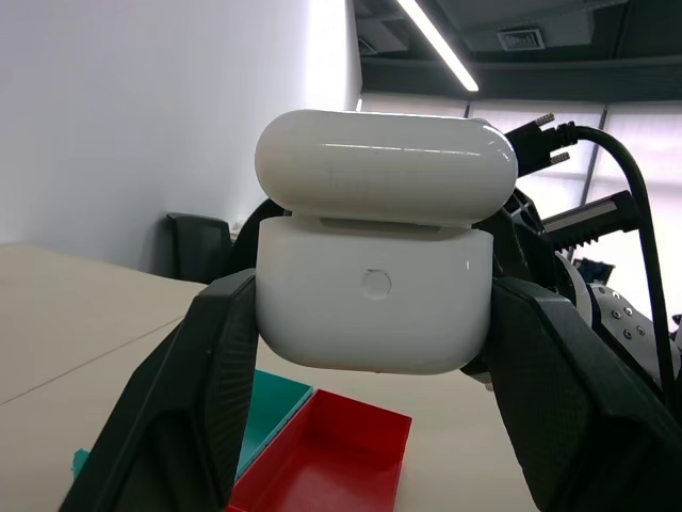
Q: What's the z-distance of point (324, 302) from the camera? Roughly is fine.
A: 9 cm.
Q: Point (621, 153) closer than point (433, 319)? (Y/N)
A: N.
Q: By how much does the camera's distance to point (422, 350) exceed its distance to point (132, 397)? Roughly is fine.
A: 2 cm.
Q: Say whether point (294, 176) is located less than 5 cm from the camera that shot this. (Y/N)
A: N.
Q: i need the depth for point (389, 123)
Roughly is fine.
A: 8 cm.
